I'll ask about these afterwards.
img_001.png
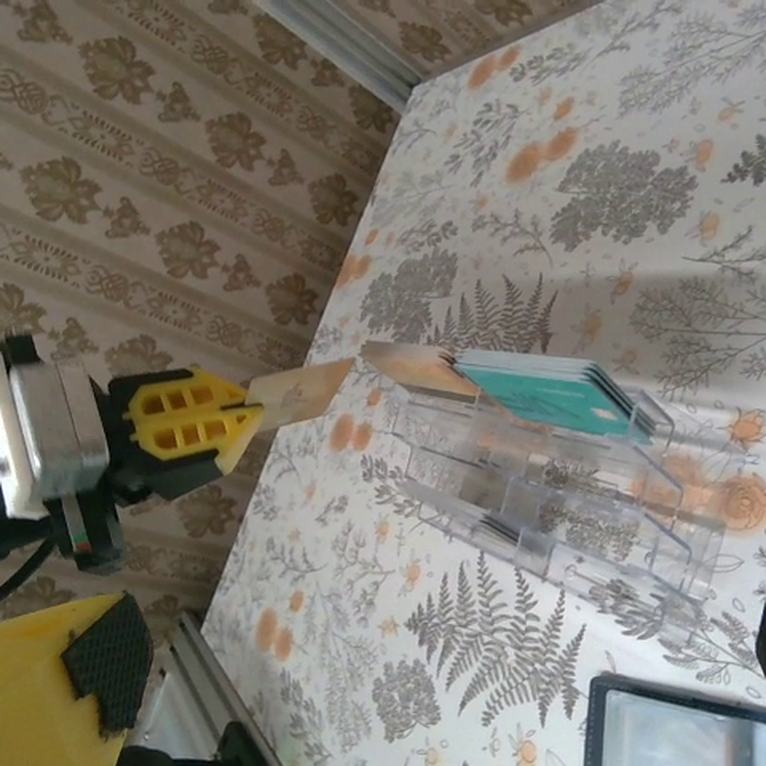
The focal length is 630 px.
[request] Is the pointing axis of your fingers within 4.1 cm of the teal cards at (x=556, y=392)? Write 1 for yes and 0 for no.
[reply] 0
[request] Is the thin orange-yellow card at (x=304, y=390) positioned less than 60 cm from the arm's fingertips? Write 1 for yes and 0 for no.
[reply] 1
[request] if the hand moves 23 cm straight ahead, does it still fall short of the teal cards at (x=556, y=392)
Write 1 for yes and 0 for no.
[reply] 0
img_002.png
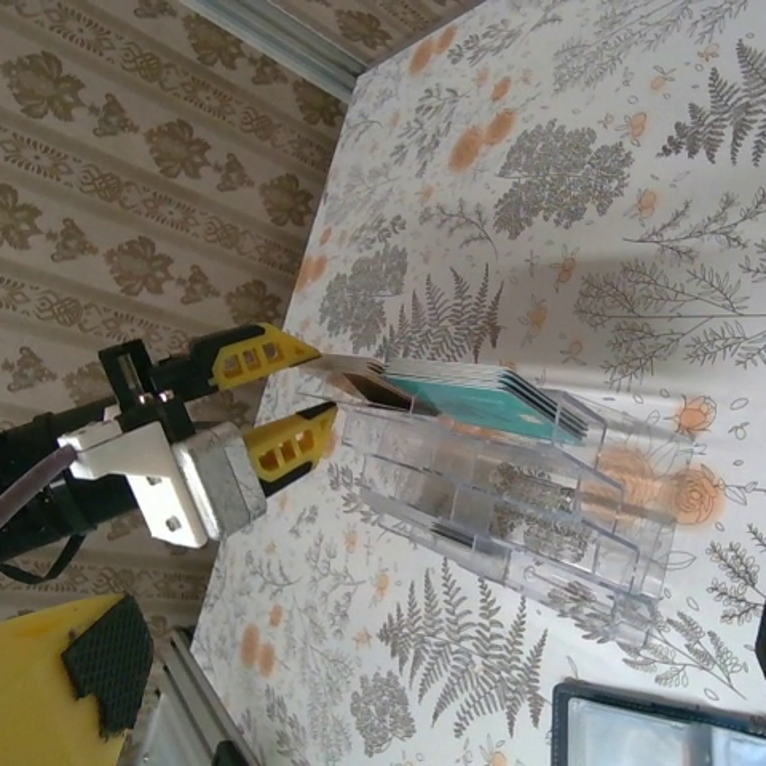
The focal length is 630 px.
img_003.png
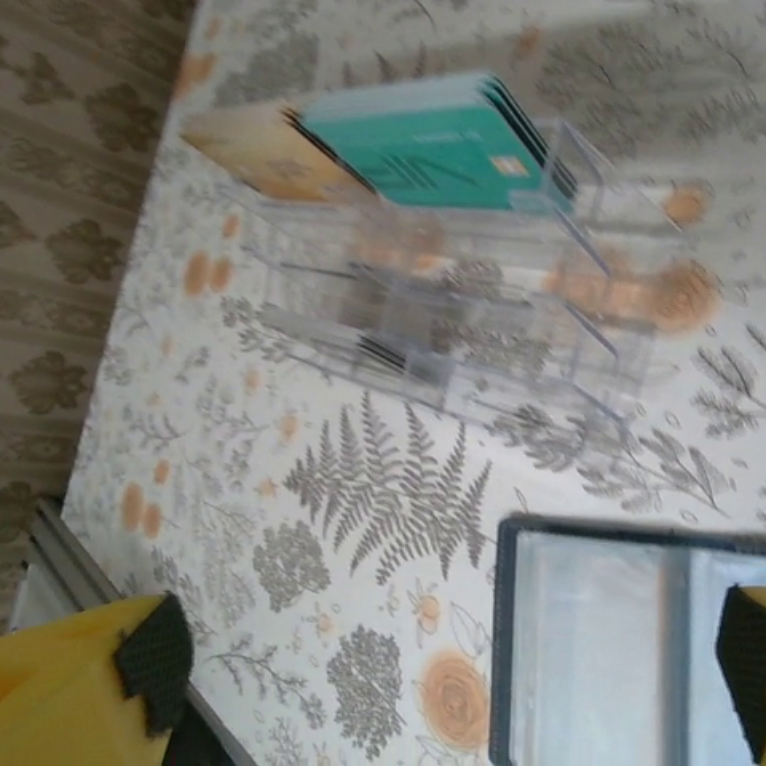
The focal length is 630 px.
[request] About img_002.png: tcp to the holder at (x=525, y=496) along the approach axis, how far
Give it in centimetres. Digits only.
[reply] 23.9
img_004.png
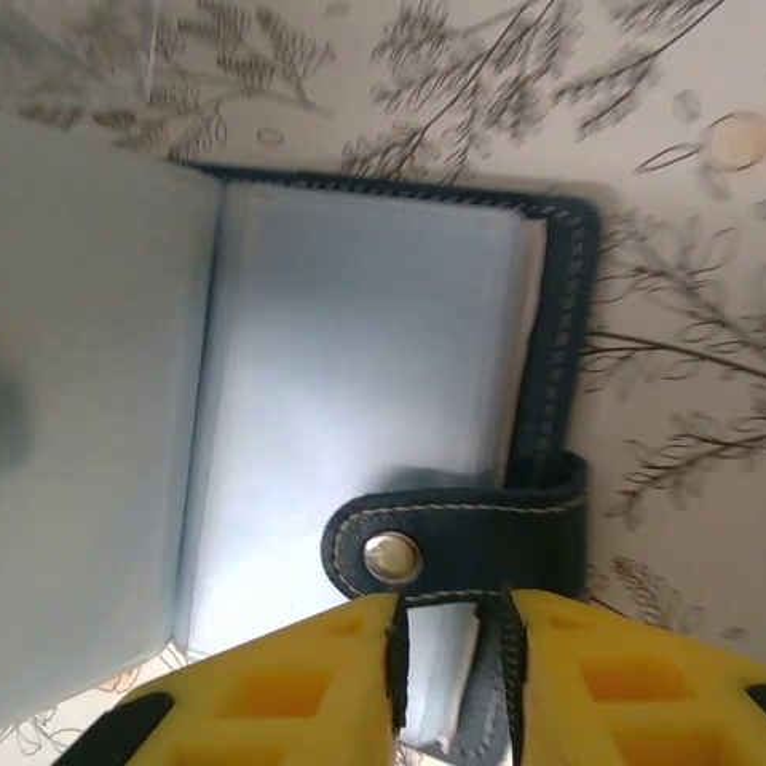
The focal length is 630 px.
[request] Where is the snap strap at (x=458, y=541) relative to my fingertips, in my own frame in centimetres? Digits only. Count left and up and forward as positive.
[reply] -0.1, 0.6, 1.1
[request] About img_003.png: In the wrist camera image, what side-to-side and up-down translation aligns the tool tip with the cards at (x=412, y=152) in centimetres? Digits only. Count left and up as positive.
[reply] 1.2, 5.4
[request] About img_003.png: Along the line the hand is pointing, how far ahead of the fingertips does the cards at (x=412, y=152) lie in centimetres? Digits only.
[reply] 15.0
